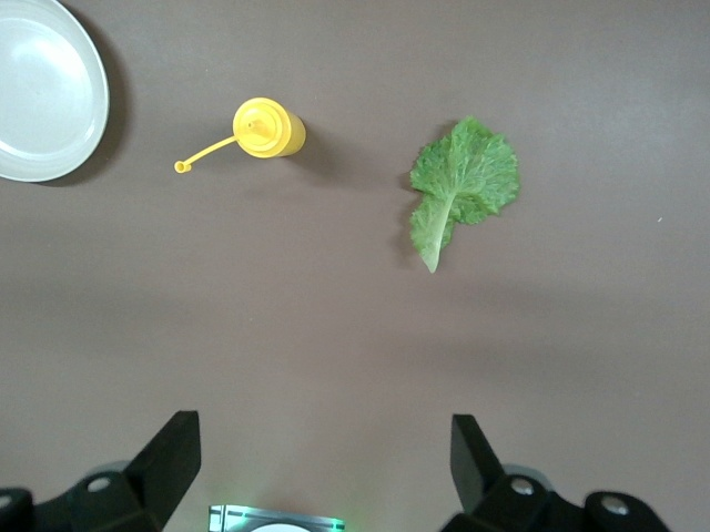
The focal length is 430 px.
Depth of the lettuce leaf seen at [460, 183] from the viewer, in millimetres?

482 millimetres, roughly.

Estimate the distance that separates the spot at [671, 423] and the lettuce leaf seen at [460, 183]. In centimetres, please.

Just about 45.9 centimetres.

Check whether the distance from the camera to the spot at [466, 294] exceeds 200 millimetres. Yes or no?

Yes

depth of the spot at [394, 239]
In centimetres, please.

I'd estimate 52.2 centimetres.

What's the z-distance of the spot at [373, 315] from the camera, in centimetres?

Somewhere near 54.6 centimetres.

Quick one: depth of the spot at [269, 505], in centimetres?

That's 62.2 centimetres.

